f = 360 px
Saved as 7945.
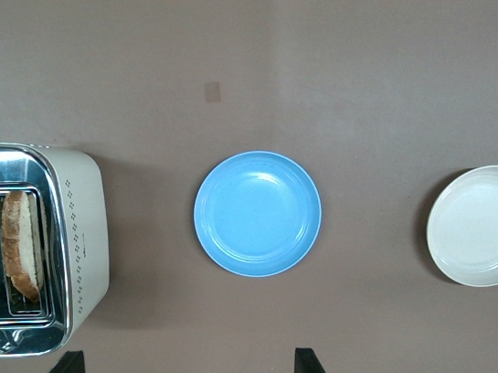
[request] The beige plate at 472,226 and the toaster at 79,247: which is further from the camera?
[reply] beige plate
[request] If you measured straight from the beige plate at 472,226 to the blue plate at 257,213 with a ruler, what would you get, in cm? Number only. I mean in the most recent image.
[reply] 34.8
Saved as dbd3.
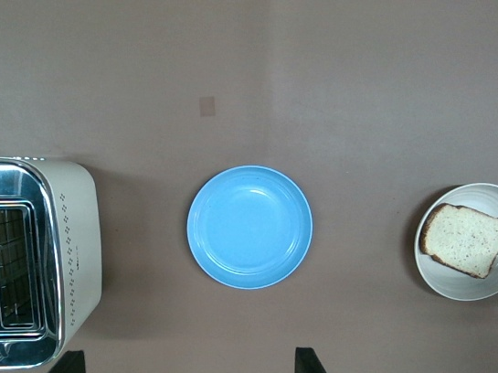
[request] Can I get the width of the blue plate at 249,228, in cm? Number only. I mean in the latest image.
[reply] 20.0
